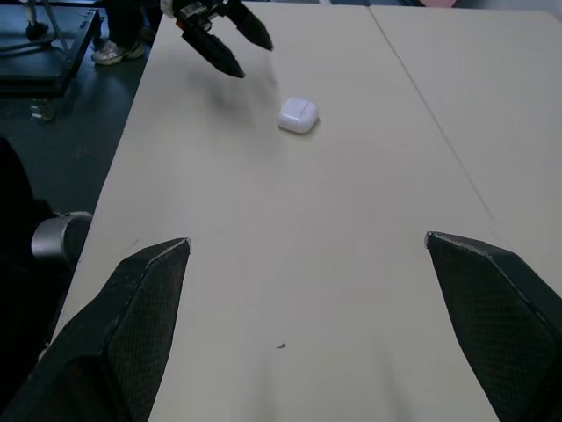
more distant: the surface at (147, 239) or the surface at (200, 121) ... The surface at (200, 121).
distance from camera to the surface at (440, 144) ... 402 mm.
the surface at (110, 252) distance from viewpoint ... 291 mm.
